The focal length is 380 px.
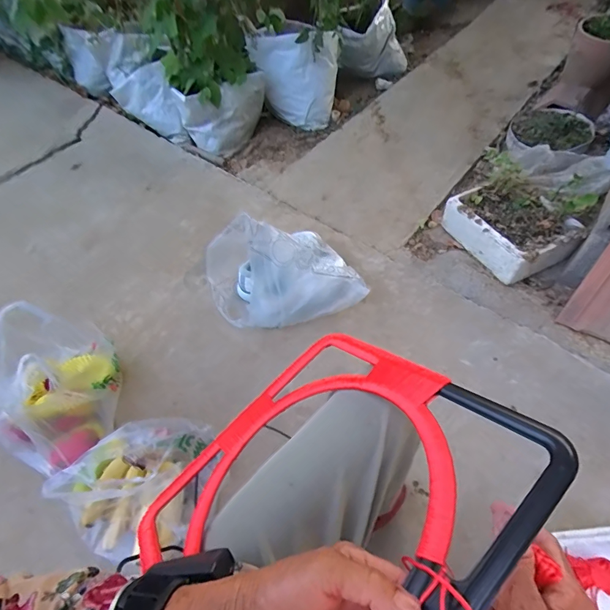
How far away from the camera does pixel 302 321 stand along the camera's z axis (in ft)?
3.148

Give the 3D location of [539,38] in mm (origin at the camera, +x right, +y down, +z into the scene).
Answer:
(1168, -1323, 1871)

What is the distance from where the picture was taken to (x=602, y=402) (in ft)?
2.760

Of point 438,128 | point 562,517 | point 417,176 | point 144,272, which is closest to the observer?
point 562,517

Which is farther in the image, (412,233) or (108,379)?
(412,233)

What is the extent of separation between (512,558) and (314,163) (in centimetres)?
137.2

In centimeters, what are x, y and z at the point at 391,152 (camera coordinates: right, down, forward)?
(32.5, -57.1, 141.2)

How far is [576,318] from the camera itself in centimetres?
96.4

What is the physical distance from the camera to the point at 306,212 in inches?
50.32

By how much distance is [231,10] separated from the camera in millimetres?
1418

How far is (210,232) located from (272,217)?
0.227 meters

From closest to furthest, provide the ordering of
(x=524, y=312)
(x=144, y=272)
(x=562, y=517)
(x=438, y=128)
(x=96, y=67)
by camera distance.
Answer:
(x=562, y=517) < (x=524, y=312) < (x=144, y=272) < (x=438, y=128) < (x=96, y=67)

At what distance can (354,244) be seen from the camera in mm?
1184

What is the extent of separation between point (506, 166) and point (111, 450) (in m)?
1.263

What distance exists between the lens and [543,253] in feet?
3.302

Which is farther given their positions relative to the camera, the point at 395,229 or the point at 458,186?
the point at 458,186

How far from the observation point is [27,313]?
2.586ft

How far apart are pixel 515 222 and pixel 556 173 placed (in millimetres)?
329

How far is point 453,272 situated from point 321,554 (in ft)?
3.254

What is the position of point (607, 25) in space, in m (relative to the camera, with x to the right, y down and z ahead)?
(1.093, -1.011, 1.360)

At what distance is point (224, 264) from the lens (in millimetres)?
1022

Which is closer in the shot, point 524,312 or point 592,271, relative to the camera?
point 592,271

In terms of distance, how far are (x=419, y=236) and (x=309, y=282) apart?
487mm
